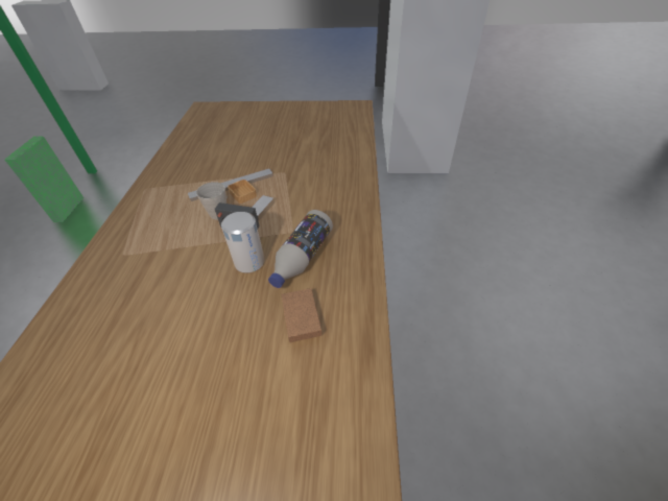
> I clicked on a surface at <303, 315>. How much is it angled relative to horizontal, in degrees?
0 deg
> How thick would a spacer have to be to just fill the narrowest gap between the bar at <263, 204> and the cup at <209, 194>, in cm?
5.5 cm
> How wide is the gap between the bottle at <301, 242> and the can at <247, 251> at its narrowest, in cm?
3.4 cm
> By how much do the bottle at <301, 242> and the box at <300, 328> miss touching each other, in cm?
1.3 cm
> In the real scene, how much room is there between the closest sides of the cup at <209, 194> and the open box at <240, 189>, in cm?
3.5 cm
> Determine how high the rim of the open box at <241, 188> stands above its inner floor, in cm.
1.8 cm
